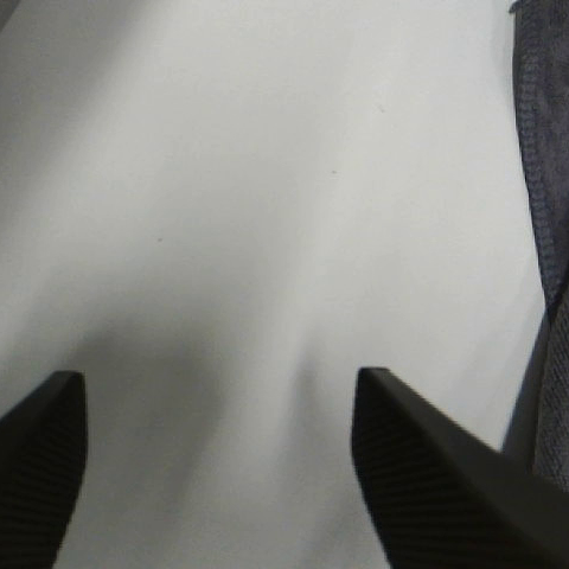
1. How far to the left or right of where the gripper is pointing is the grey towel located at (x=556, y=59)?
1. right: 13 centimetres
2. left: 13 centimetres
1.
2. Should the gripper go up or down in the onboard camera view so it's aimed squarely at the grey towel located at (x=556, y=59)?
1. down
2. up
2.
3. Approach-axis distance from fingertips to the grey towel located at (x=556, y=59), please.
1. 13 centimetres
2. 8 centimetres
1.
